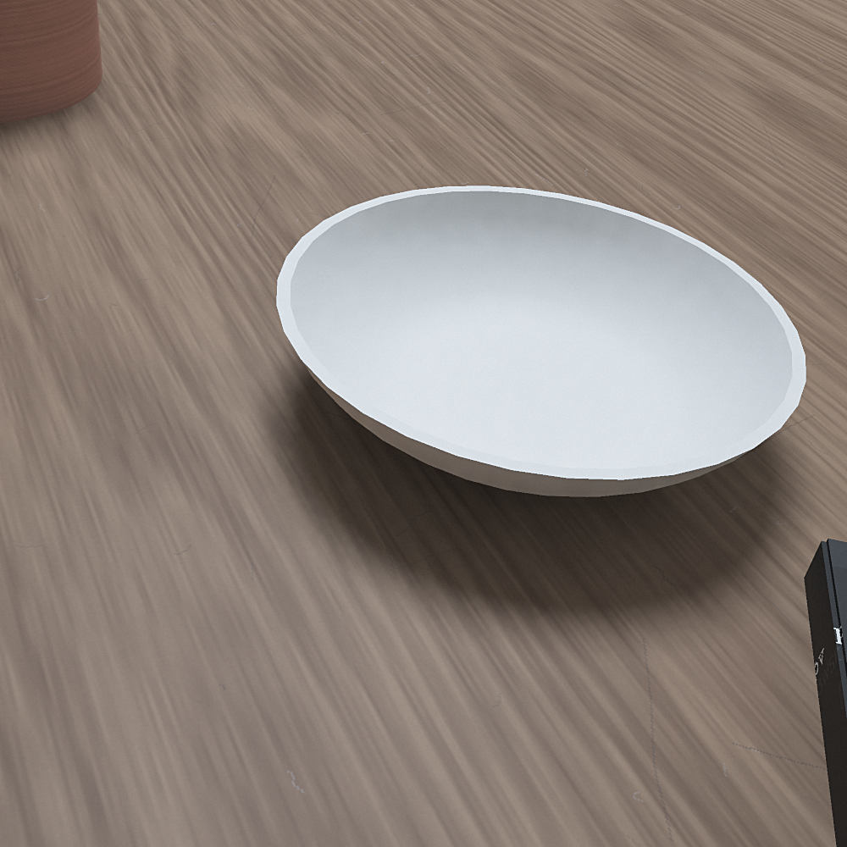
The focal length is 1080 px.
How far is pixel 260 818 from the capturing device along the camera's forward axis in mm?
169

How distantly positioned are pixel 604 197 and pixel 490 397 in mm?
130

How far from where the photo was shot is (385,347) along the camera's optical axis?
26.5 cm

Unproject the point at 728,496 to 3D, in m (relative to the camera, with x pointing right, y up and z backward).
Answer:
(0.069, -0.016, -0.243)

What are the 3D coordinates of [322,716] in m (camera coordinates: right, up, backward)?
(-0.017, -0.050, -0.185)

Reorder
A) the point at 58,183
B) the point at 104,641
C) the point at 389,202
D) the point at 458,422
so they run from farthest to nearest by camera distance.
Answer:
the point at 58,183, the point at 389,202, the point at 458,422, the point at 104,641

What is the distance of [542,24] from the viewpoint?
0.493m

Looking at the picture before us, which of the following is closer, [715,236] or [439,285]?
[439,285]

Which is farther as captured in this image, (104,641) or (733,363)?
(733,363)

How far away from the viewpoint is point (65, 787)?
0.556 feet

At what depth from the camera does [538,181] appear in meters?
0.362

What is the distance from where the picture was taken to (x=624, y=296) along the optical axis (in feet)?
0.942

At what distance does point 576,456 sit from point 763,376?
0.048m

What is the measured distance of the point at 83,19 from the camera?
36.1 cm

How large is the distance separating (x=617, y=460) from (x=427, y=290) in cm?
7.3

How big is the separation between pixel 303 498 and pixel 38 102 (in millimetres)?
204

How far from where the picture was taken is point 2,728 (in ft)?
0.579

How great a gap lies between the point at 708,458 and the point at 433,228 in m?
0.111

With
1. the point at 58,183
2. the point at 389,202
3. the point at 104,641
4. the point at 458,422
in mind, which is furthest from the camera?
the point at 58,183

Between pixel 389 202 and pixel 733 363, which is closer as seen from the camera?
pixel 733 363

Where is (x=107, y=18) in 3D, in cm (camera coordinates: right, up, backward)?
(-12.8, 16.4, -43.8)

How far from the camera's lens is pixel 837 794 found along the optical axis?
181 millimetres

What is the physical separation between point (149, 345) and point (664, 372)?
0.417 ft
